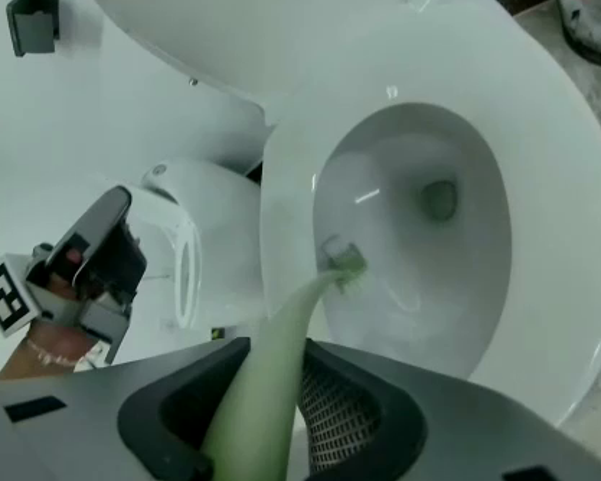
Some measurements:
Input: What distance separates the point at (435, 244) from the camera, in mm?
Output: 366 mm from the camera.
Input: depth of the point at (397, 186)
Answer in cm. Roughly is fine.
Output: I'd estimate 38 cm.
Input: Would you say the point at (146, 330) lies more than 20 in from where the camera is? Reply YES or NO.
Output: YES
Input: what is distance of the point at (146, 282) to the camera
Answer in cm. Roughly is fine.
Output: 113 cm.
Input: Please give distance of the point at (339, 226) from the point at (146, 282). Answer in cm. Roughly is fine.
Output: I'd say 132 cm.
